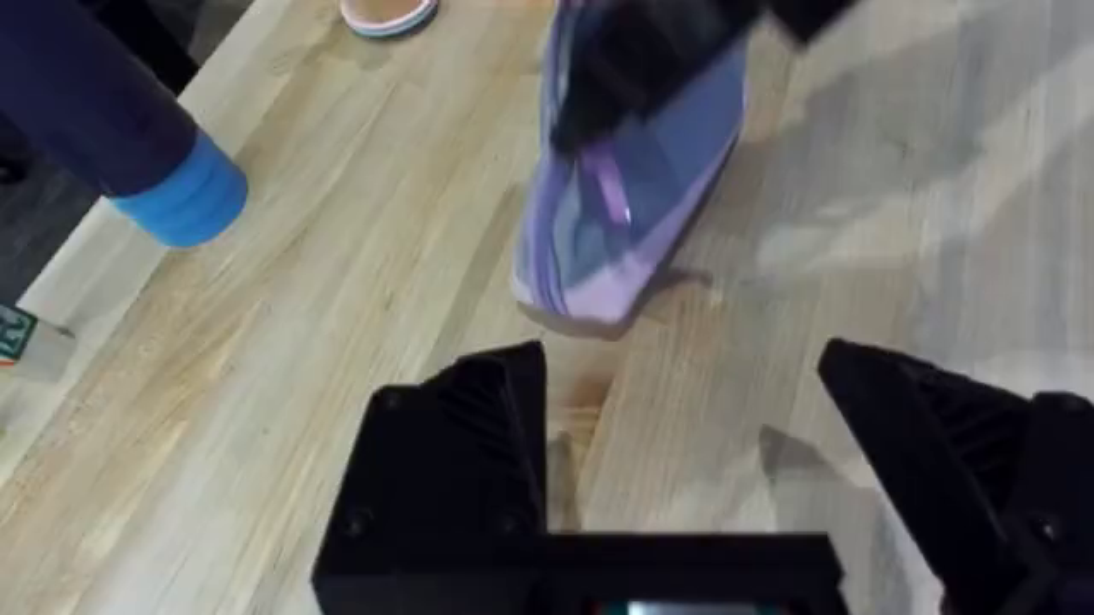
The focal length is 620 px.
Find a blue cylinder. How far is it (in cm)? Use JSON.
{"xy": [180, 188], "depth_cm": 39.0}
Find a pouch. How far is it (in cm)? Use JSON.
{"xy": [624, 204], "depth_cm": 28.9}
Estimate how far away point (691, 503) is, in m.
0.30
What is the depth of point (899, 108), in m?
0.39
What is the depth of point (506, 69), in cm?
45.7
